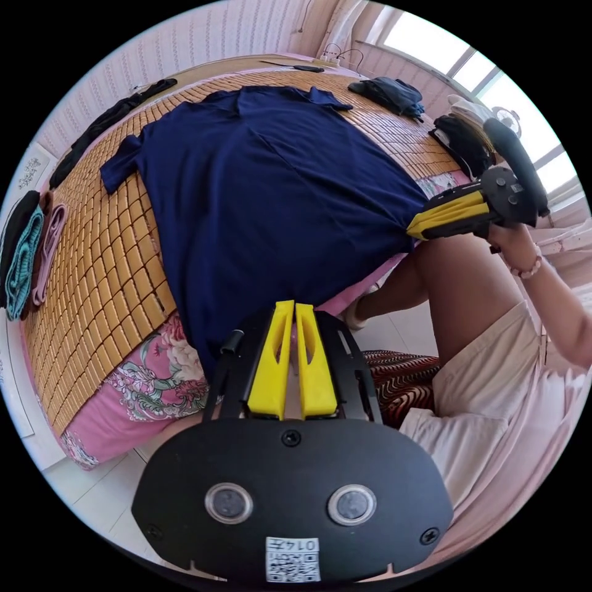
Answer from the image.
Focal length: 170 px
depth of the floral pink sheet at column 153, row 382
No need to be exact.
Approximately 16 cm.
Which object lies further away from the lens, the navy short-sleeve shirt at column 272, row 179 or the surface at column 390, row 169?
The surface at column 390, row 169.
At what distance from the camera does the surface at column 444, row 338 appear? No need to be exact.
I'd say 26 cm.
Roughly how far is the navy short-sleeve shirt at column 272, row 179 from the surface at column 317, row 393 in the actual scene? No need to be exact.
Somewhere around 25 cm.
Could you estimate how far the surface at column 324, row 267 is from the camera? No need to be exact.
I'd say 21 cm.
Which has the lower depth value, the surface at column 355, row 172 or the surface at column 317, row 393?
The surface at column 317, row 393, by the look of it.
Please report the distance between the lens and the surface at column 277, row 237. No need to be exact.
About 20 cm from the camera.
